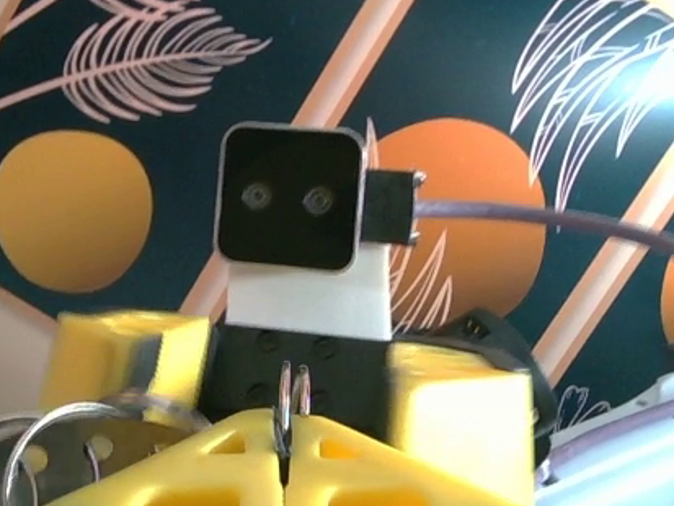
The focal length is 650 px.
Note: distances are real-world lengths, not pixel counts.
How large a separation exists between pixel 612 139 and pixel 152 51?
1.599ft

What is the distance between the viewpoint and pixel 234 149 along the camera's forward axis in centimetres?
18.8

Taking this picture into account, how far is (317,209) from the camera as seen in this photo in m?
0.189

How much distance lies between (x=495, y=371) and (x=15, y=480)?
0.090 meters

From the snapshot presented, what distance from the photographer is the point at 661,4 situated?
2.204ft

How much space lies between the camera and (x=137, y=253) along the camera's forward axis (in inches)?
26.86

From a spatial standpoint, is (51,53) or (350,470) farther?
(51,53)

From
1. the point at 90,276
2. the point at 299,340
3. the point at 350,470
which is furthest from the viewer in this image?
the point at 90,276

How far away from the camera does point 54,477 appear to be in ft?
0.360

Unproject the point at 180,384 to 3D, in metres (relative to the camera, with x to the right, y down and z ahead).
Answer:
(-0.035, 0.029, 0.143)

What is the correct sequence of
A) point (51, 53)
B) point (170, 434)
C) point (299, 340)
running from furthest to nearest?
point (51, 53), point (299, 340), point (170, 434)

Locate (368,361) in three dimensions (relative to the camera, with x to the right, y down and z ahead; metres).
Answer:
(0.008, 0.029, 0.177)

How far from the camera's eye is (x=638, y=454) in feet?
1.086

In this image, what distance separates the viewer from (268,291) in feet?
0.626

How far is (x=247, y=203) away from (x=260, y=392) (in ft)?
0.178

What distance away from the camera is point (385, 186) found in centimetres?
19.0

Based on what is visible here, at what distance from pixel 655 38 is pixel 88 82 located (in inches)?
23.05

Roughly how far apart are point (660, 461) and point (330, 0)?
0.504 metres

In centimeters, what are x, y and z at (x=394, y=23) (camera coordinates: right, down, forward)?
(5.8, -23.5, 65.7)

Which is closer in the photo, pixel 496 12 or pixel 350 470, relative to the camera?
pixel 350 470

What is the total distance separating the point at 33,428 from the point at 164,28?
0.609 metres

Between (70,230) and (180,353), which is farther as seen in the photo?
(70,230)

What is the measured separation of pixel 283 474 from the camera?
7.5cm
